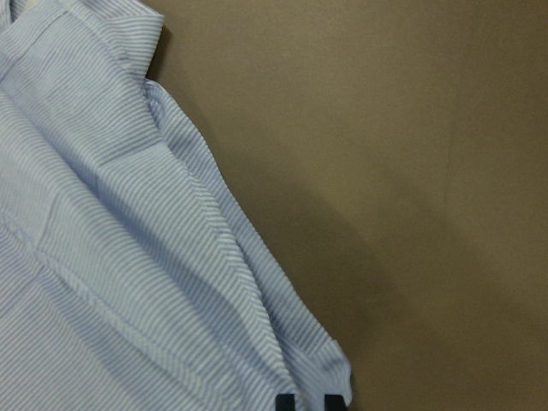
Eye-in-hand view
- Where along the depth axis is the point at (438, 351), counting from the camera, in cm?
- 18.1 centimetres or so.
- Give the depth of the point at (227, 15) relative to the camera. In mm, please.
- Its depth is about 229 millimetres.
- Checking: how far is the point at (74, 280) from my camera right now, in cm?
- 20.6 centimetres or so.
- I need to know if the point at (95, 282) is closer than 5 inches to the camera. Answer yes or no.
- no
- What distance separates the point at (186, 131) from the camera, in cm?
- I'd estimate 21.3 centimetres.
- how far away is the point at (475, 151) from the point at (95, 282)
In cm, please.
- Approximately 19.9 centimetres.
